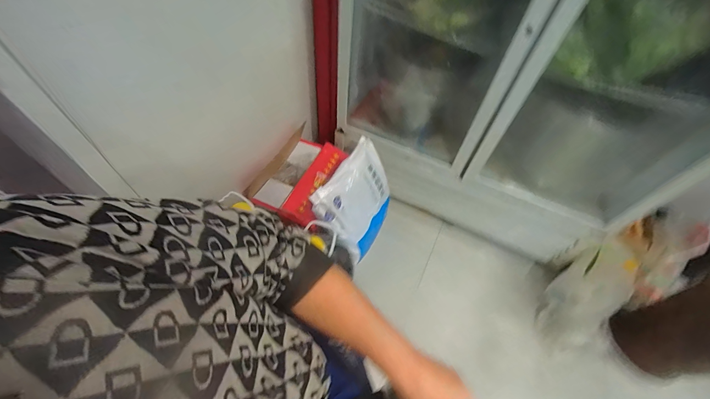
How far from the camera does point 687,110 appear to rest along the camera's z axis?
877 mm

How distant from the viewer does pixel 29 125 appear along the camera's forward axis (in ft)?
1.677

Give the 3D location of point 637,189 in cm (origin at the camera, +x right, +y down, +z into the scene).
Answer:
(99.3, -3.6, 107.6)

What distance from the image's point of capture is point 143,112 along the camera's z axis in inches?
31.41

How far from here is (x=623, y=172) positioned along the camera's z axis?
1088mm

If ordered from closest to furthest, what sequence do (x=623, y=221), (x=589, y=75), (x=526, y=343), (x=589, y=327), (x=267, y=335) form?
(x=267, y=335) < (x=589, y=75) < (x=623, y=221) < (x=589, y=327) < (x=526, y=343)

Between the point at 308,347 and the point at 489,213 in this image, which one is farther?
the point at 489,213

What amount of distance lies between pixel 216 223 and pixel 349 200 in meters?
0.901

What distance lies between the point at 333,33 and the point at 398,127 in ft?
1.542

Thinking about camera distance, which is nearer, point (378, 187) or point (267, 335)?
point (267, 335)

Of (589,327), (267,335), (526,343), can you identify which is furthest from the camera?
(526,343)

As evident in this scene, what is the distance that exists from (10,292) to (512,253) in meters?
1.639

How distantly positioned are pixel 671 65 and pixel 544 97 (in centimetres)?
32.1

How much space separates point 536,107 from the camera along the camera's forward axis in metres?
1.104

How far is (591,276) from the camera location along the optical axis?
1201mm

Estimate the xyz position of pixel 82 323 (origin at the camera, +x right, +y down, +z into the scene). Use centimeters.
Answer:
(-12.3, 5.6, 13.9)

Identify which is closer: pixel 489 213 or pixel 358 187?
pixel 358 187

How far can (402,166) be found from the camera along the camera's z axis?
1.402m

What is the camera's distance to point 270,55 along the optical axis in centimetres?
105.5

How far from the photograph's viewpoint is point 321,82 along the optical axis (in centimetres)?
138.4

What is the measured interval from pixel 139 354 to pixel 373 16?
1249mm

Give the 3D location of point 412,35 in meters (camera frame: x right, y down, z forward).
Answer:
(0.248, -0.701, 1.309)

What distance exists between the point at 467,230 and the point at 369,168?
66.6 centimetres
